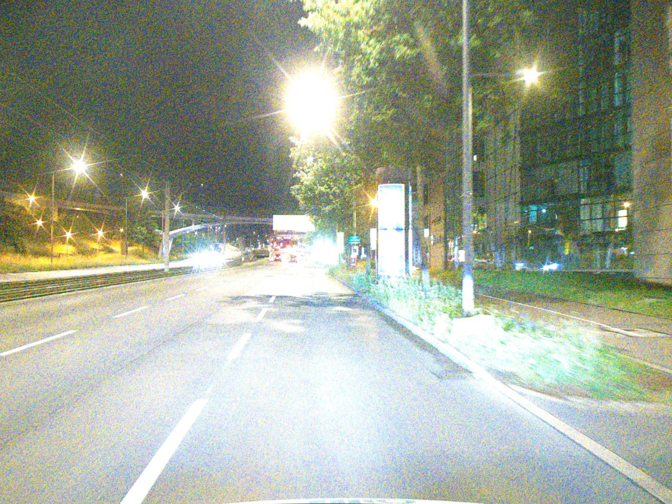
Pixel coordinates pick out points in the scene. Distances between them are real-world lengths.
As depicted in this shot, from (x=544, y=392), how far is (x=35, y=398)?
17.5 feet

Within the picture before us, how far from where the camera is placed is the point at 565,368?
26.9ft

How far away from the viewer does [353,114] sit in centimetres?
2105

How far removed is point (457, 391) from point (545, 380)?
117cm

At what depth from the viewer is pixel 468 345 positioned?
10418 mm

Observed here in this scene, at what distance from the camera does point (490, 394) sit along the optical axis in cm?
754

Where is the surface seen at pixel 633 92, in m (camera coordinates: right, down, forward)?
(12.09, -6.19, 27.71)

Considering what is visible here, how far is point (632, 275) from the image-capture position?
90.9 ft

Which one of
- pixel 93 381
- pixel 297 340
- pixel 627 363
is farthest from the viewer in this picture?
pixel 297 340

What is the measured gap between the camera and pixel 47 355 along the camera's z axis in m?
9.45

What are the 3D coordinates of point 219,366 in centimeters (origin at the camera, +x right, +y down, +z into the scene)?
(-155, 145, 899)

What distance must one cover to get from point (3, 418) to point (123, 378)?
200cm

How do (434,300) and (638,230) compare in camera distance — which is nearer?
(434,300)

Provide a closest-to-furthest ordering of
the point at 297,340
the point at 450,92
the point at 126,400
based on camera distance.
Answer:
the point at 126,400
the point at 297,340
the point at 450,92

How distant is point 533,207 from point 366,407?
6337cm

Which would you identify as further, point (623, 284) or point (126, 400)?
point (623, 284)

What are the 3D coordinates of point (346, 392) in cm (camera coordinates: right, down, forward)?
(11, 147, 744)

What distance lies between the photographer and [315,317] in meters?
16.6

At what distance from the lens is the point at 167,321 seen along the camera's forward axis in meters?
14.6

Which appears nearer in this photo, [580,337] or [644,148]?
[580,337]

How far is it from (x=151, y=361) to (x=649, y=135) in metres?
23.3

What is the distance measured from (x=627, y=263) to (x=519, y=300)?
14999 millimetres

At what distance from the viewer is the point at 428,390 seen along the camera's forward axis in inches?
300
